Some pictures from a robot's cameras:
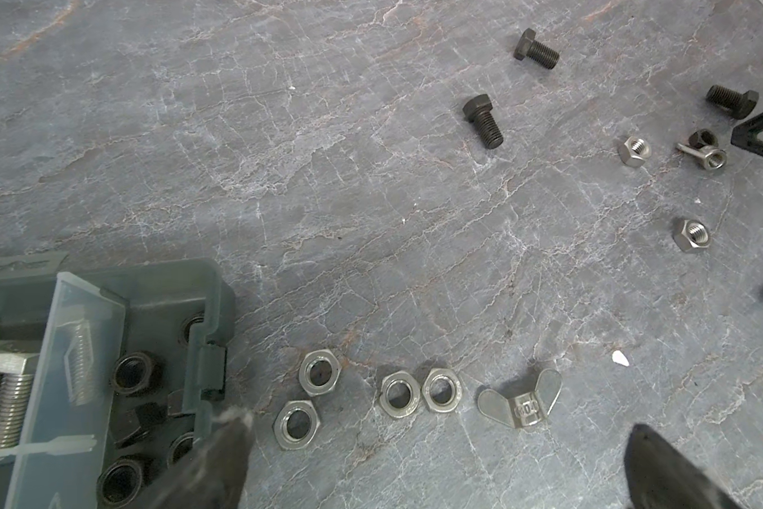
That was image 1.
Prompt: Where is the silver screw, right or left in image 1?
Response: left

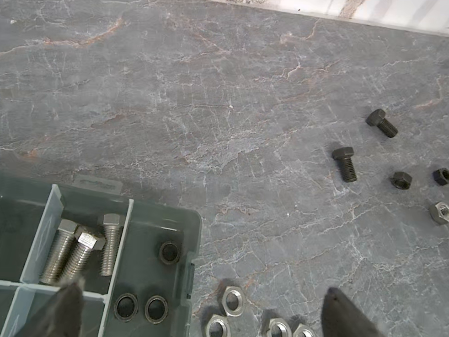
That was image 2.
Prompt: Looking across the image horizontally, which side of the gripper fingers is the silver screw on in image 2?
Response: left

